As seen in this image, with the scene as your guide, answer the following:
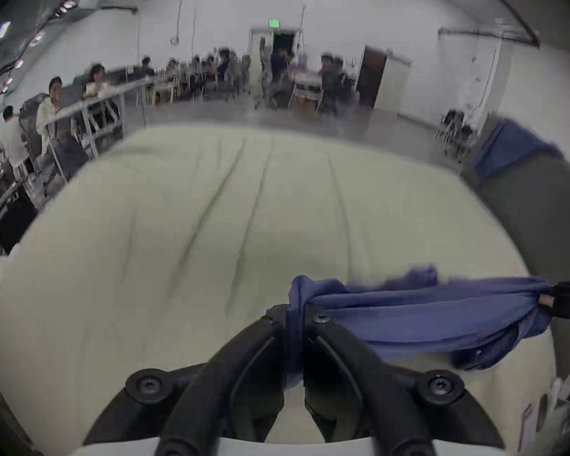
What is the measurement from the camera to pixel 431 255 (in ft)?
1.381

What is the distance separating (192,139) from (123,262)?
25.19 inches

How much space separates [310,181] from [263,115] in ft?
9.421

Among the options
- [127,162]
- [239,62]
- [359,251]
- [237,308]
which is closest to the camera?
[237,308]

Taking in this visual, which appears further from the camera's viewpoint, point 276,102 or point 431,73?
point 431,73

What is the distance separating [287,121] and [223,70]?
2073 millimetres

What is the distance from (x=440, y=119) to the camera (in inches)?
189.56

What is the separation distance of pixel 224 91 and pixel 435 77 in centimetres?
682.7

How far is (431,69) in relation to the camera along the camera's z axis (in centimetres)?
390.0

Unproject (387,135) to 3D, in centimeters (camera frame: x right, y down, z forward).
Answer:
(194.6, -174.3, 316.6)

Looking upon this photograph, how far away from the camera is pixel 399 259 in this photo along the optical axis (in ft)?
1.320

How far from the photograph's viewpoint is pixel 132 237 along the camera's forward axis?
36.4 cm

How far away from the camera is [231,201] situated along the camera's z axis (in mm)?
481

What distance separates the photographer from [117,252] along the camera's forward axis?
0.330 meters

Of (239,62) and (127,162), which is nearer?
(127,162)

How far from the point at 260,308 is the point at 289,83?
365.5 cm

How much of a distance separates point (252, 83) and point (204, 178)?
17.140ft

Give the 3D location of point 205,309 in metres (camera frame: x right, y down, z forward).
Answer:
(-0.129, 0.133, 0.288)

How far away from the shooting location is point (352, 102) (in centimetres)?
470.2

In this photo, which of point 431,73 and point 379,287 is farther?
point 431,73

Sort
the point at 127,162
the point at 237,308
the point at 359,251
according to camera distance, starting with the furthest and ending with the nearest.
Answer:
the point at 127,162 > the point at 359,251 > the point at 237,308

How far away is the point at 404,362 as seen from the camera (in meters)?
0.216

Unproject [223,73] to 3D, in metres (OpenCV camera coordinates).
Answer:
(-1.303, -3.140, 3.107)
